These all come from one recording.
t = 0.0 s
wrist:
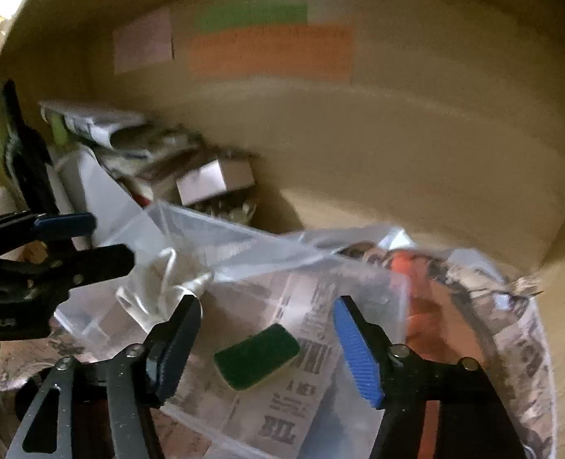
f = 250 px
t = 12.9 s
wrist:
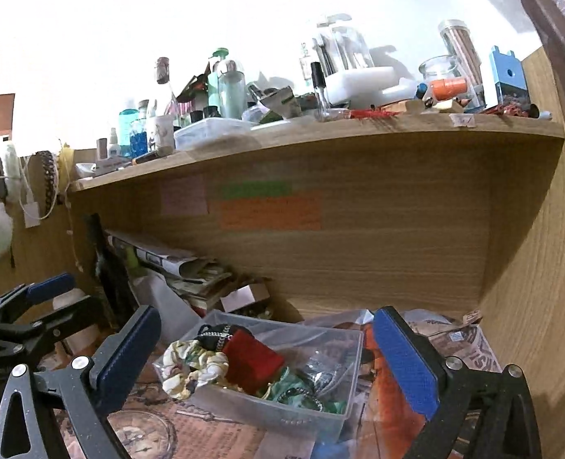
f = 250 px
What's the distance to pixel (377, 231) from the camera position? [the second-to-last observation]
30.1 centimeters
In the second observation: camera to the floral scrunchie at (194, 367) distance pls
26.7 centimeters
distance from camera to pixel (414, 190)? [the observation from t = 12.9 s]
37.4 centimeters
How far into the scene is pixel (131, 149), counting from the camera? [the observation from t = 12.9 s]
34.1 centimeters
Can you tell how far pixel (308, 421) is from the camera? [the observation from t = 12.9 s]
21.5 centimeters
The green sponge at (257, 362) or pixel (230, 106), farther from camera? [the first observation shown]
pixel (230, 106)
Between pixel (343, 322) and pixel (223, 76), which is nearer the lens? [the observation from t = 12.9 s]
pixel (223, 76)
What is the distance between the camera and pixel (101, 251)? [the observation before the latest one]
10.5 centimeters
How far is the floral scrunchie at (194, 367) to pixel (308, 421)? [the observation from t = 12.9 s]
15.1 centimeters
